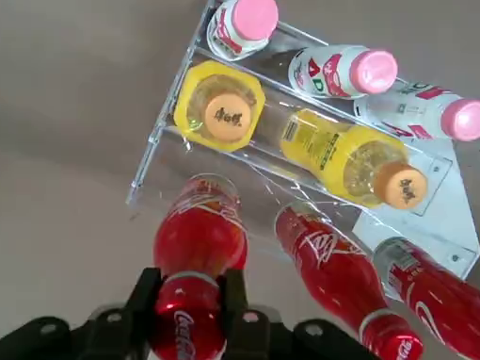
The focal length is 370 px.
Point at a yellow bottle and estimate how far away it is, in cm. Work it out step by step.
Location: (360, 164)
Edge pixels: (340, 196), (368, 127)
Size in the image = √((368 - 340)² + (196 - 127)²) = 74 px
Physical size ≈ 5.8 cm
Distance = focal length × physical size / size in the image = 370 × 5.8 / 74 = 29.0 cm
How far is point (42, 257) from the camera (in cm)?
56.8
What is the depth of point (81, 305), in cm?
59.2
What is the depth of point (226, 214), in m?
0.203
